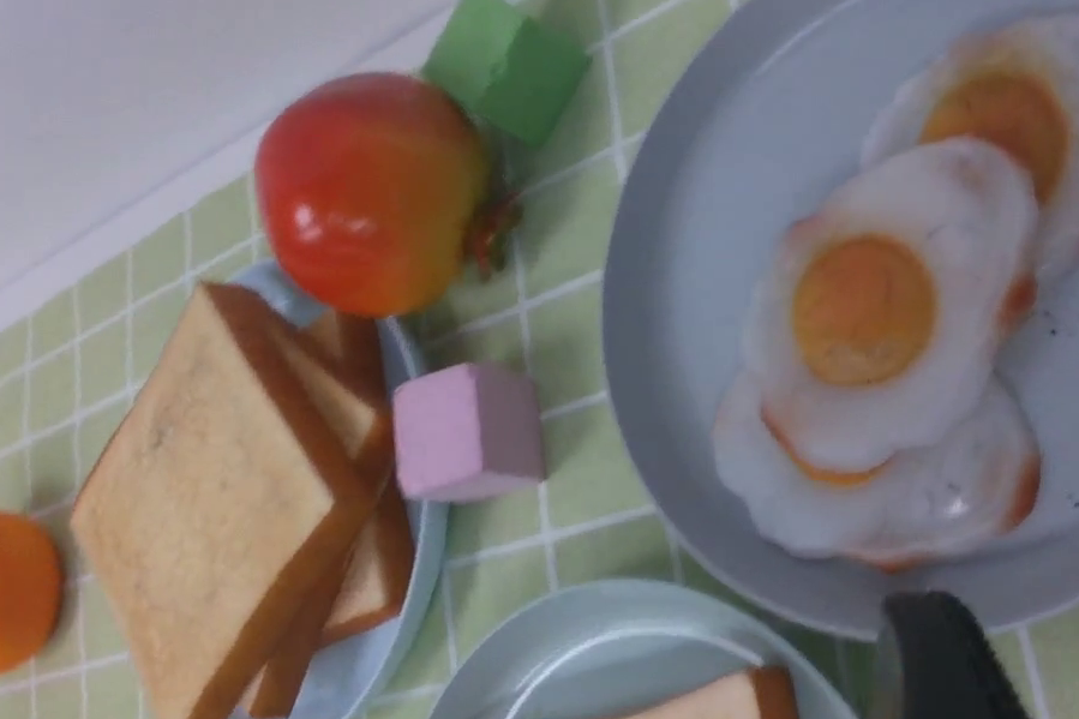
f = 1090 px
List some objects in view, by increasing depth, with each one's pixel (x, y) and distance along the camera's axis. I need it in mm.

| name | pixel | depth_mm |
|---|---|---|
| fried egg | [951, 497] | 268 |
| fried egg | [880, 318] | 272 |
| pink cube | [465, 432] | 334 |
| bread slice | [372, 593] | 371 |

